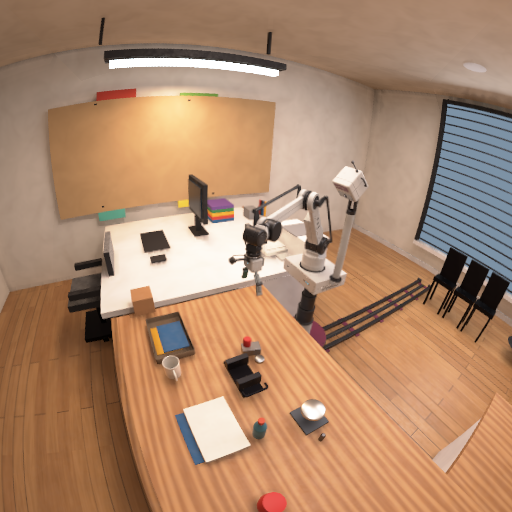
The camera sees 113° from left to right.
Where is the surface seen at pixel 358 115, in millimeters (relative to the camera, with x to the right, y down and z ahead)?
(1916, -2626, 4088)

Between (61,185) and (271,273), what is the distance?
2666 mm

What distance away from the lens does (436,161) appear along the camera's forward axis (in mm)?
3238

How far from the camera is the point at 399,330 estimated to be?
2.590 meters

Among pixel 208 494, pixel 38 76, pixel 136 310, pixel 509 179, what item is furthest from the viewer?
pixel 509 179

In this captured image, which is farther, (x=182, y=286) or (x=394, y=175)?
(x=394, y=175)

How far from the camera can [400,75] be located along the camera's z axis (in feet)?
8.666

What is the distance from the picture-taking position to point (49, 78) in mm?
1784

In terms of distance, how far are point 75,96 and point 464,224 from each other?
18.426 ft

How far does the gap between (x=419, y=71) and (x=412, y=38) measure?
1.103 meters

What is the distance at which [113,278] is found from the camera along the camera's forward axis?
1894 millimetres

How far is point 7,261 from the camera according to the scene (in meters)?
2.383

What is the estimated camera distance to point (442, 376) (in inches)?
76.82

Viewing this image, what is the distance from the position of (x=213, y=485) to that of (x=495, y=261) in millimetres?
4271

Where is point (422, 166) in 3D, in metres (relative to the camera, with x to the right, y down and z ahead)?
(2.846, -1.530, 3.609)

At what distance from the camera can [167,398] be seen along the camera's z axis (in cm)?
104.8

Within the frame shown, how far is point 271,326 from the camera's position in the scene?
1.555 metres

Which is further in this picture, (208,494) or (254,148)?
(254,148)

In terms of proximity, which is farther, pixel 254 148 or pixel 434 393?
pixel 254 148

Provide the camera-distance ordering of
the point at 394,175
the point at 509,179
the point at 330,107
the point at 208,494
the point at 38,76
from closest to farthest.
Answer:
the point at 208,494
the point at 38,76
the point at 509,179
the point at 330,107
the point at 394,175

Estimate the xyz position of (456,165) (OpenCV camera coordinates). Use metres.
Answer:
(3.130, -1.413, 3.019)

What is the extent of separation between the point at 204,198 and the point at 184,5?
1811 mm

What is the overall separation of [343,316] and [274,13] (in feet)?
10.435
